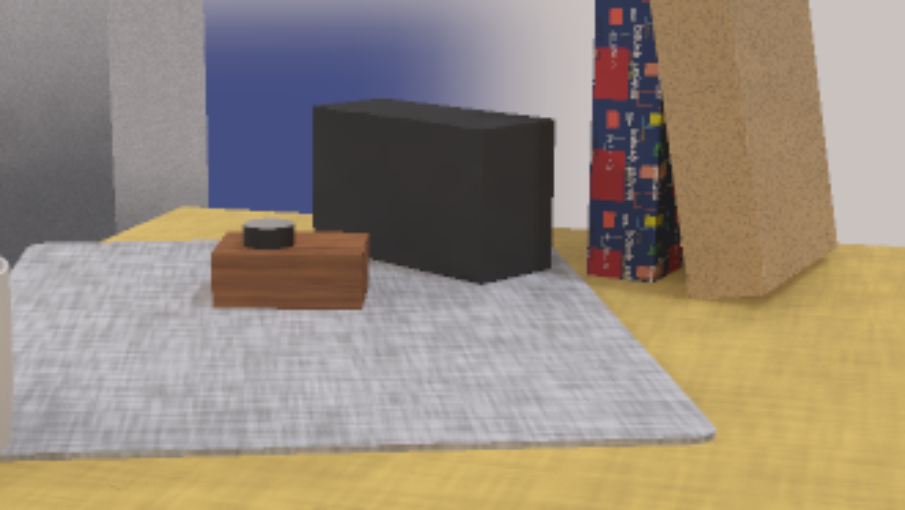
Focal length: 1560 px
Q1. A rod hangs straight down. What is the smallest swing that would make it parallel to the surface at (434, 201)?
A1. 0°

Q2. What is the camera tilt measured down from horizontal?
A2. 12°

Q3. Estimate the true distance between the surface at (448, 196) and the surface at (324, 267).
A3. 9.6 cm

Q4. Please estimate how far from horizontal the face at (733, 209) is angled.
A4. 90°

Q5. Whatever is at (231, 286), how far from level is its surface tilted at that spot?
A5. 90°

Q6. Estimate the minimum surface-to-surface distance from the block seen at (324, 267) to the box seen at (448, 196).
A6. 4.3 cm

